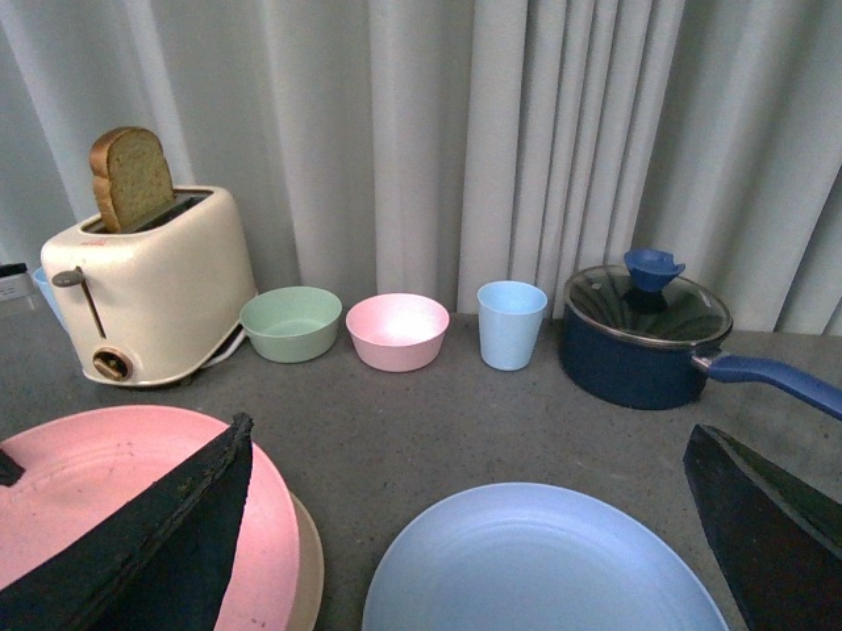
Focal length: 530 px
For the fingers to line up with the blue plate near x=540, y=567, the hand should shift 76 mm to the right.
The pink plate near x=92, y=487 lies at roughly 377 mm from the camera.
The depth of the blue plate near x=540, y=567 is 370 mm.
The planar move that aligns the end effector with the pink plate near x=92, y=487 is 247 mm to the left and 223 mm down.
The up/down move of the end effector in its own frame that lines it up with the blue plate near x=540, y=567 is 267 mm down.
